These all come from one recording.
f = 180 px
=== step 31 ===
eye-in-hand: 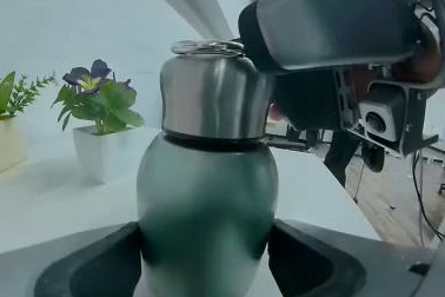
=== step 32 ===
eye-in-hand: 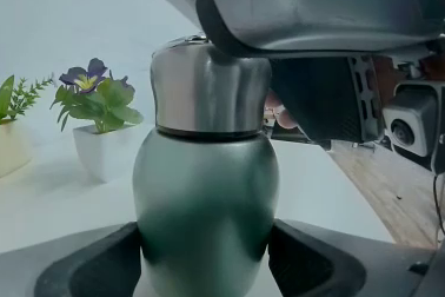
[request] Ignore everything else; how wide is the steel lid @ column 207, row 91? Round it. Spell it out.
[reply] One inch.
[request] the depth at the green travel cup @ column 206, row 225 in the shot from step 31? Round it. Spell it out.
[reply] Two inches.
